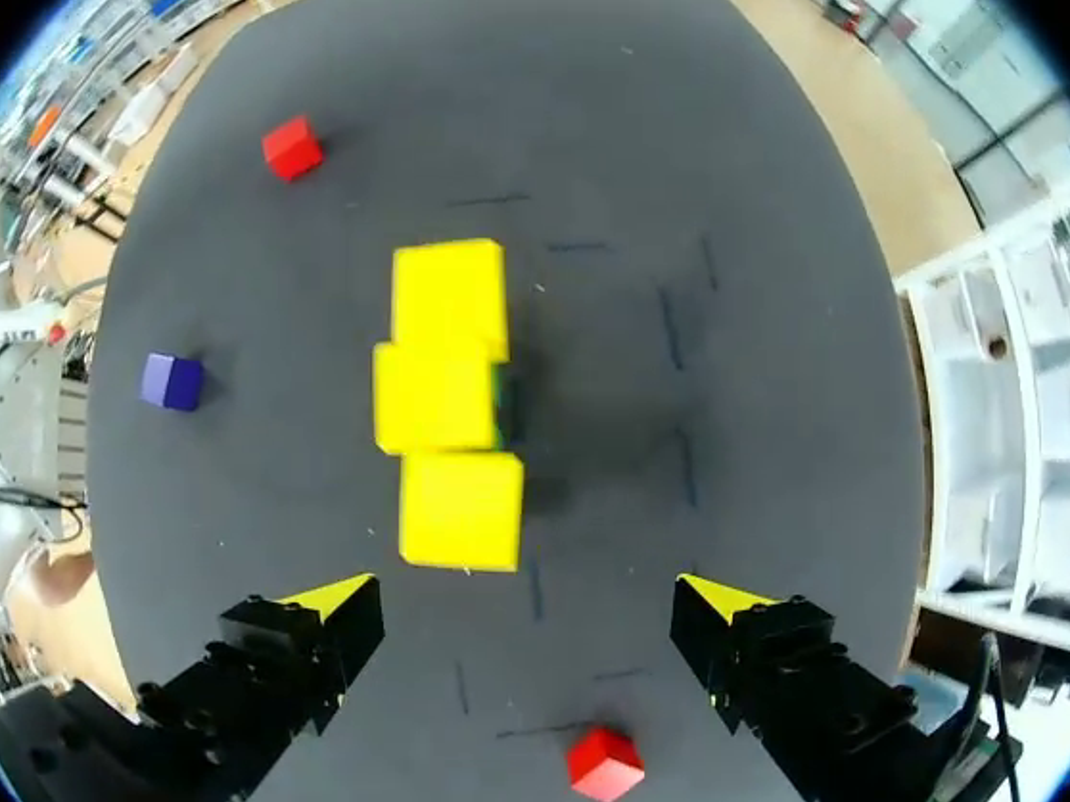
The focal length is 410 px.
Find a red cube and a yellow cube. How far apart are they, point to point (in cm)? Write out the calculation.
Red cube: pixel (292, 150), depth: about 17.3 cm
Yellow cube: pixel (459, 495), depth: about 10.4 cm
Offset in the image plane: about 24.2 cm
Depth offset = 17.3 - 10.4 = 6.9 cm
Total distance = sqrt(offset in the image plane^2 + depth offset^2) = sqrt(24.2^2 + 6.9^2) = 25.2 cm
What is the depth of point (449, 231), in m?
0.197
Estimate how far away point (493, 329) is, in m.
0.109
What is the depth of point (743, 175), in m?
0.207
